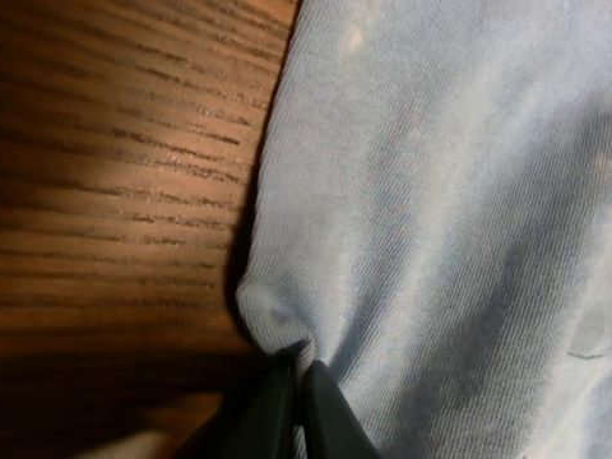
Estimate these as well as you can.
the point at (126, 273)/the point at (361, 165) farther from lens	The point at (361, 165).
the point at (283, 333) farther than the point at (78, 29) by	28 mm.
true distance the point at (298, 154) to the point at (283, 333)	39 mm.
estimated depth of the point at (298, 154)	88 mm.
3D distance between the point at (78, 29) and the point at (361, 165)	61 mm.
